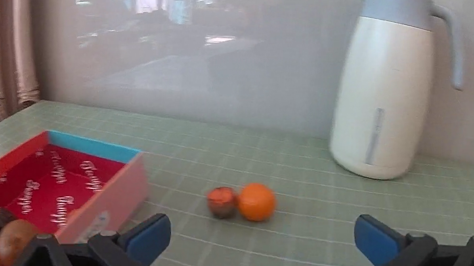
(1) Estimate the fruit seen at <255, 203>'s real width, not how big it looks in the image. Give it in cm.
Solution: approximately 3.7 centimeters
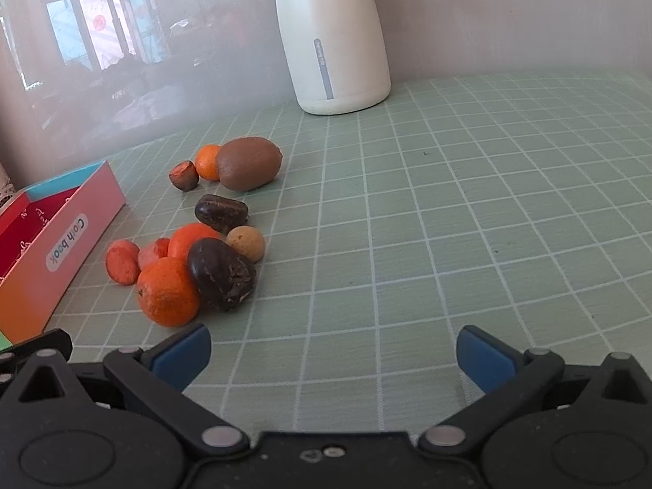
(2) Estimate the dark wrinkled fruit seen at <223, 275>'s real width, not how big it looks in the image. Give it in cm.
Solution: approximately 4.3 centimeters
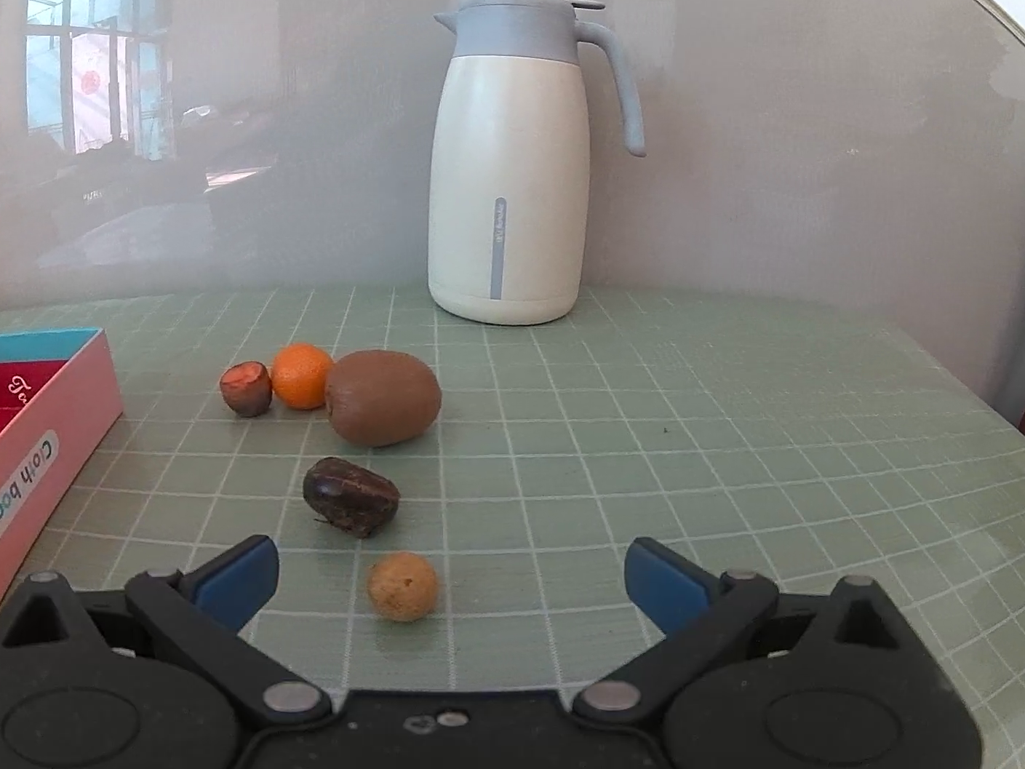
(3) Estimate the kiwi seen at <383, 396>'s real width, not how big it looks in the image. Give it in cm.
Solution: approximately 5.9 centimeters
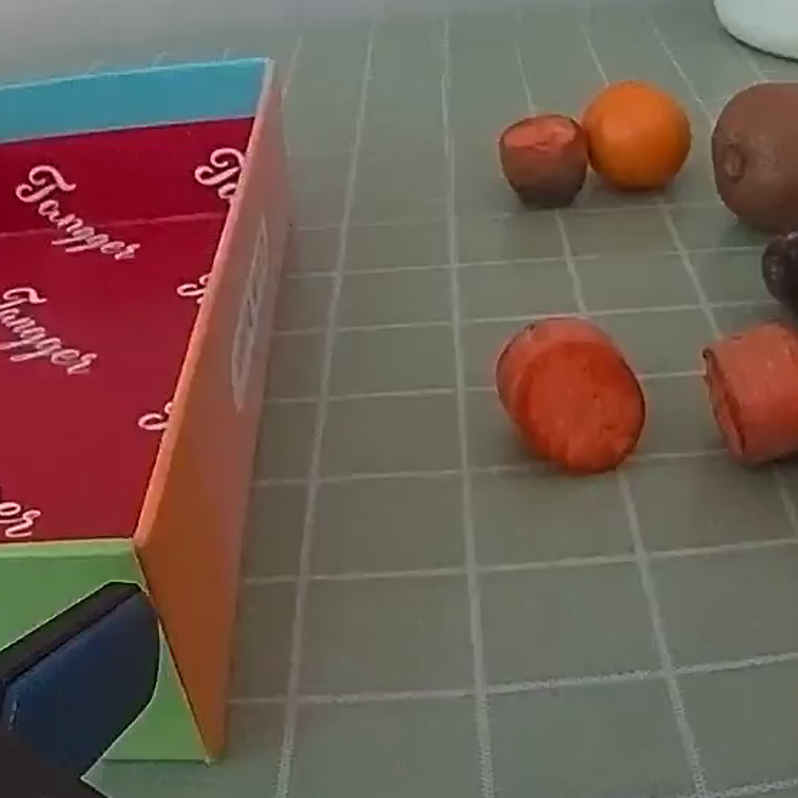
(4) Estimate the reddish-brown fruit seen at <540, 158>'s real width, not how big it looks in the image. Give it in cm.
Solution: approximately 3.1 centimeters
